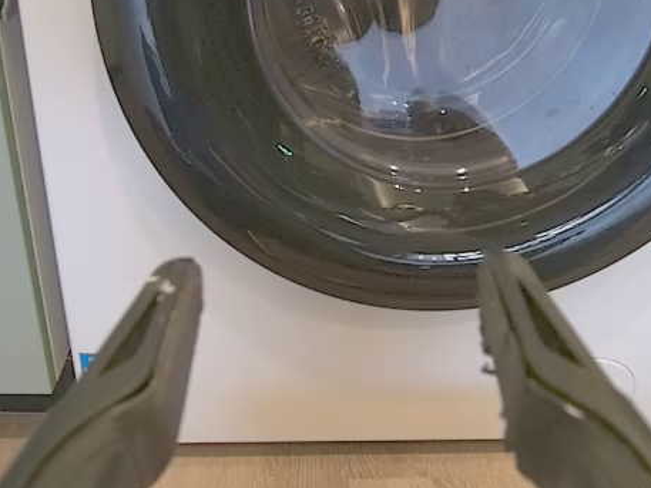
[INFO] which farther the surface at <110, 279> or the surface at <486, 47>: surface at <110, 279>
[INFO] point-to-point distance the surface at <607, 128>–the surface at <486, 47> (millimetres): 114
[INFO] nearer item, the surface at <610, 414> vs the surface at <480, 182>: surface at <610, 414>
